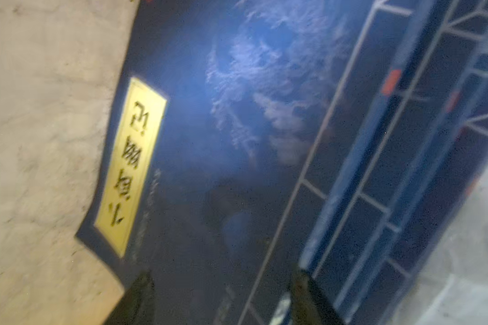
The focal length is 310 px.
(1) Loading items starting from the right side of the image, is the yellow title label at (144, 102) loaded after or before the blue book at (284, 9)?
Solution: after
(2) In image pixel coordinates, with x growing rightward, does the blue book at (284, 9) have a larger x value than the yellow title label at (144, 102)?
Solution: yes
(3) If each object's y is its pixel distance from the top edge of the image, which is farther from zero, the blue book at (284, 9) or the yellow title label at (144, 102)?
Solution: the yellow title label
